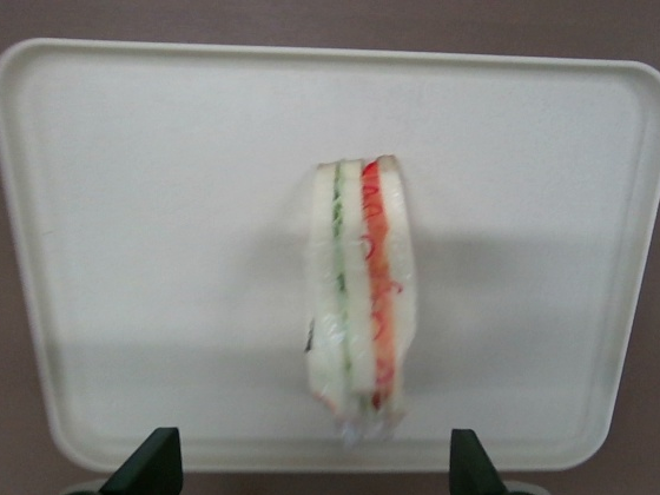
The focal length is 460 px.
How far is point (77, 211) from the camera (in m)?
0.272
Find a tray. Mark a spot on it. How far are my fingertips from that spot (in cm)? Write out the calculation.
Where the fingertips would meet: at (319, 435), depth ≈ 16.3 cm
Tray: at (157, 162), depth ≈ 26.6 cm
Forward = object depth − fingertip depth = 26.6 − 16.3 = 10.3 cm
Right of the fingertips ≈ -10.2 cm
Down from the fingertips ≈ -12.7 cm
Straight-line distance = √(forward² + right² + down²) = √(10.3² + (-10.2)² + (-12.7)²) = 19.3 cm
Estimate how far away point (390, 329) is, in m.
0.210
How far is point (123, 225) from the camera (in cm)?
27.5
